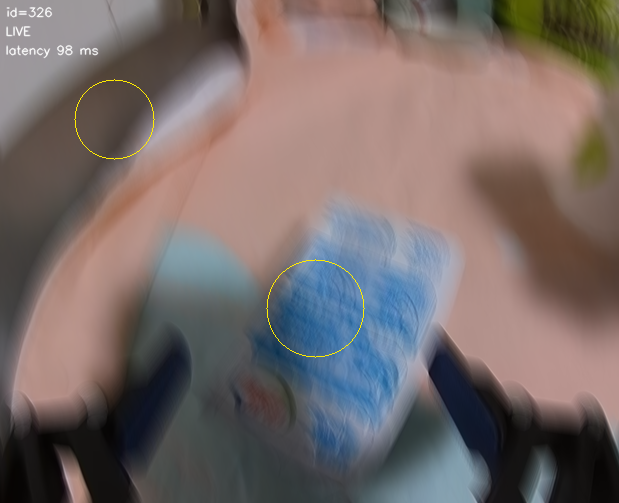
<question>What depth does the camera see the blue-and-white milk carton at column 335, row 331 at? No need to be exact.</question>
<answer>roughly 11 cm</answer>
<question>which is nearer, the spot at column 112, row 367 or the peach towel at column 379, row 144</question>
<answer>the spot at column 112, row 367</answer>
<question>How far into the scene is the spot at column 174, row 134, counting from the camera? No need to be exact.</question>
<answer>roughly 21 cm</answer>
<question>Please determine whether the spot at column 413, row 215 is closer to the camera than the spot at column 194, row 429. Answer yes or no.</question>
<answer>no</answer>
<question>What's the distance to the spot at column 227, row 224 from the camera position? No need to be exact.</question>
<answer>roughly 20 cm</answer>
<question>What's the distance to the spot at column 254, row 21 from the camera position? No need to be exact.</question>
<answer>roughly 35 cm</answer>
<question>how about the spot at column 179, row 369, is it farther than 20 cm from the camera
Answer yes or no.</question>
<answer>no</answer>
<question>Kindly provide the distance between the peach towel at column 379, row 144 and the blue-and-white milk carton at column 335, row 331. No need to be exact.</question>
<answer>roughly 17 cm</answer>
